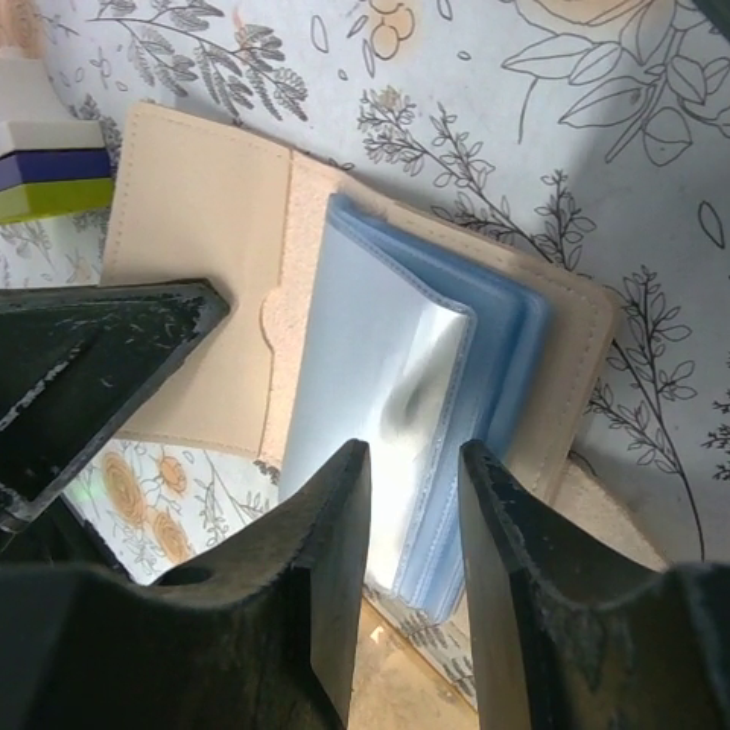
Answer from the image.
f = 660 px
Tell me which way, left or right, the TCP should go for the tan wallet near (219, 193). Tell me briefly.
Going by the photo, left.
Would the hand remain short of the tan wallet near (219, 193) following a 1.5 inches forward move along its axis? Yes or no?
yes
